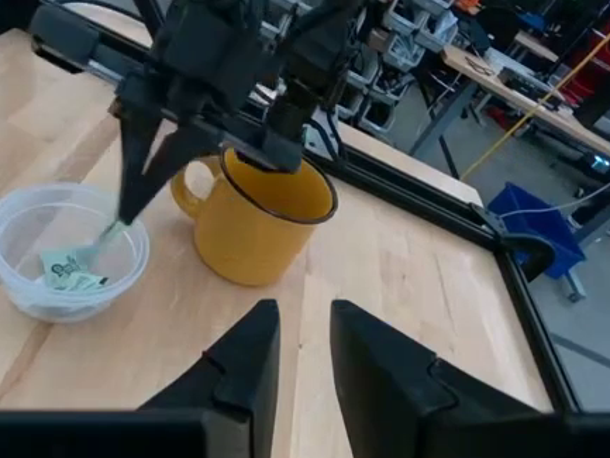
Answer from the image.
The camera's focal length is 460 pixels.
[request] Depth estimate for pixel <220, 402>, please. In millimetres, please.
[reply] Pixel <220, 402> sits about 59 mm away.
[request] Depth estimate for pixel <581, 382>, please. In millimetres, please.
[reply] Pixel <581, 382> sits about 2197 mm away.
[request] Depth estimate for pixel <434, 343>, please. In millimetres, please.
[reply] Pixel <434, 343> sits about 486 mm away.
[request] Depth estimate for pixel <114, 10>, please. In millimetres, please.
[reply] Pixel <114, 10> sits about 656 mm away.
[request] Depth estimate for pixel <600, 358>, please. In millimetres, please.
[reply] Pixel <600, 358> sits about 2424 mm away.
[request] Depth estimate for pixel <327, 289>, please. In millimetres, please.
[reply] Pixel <327, 289> sits about 465 mm away.
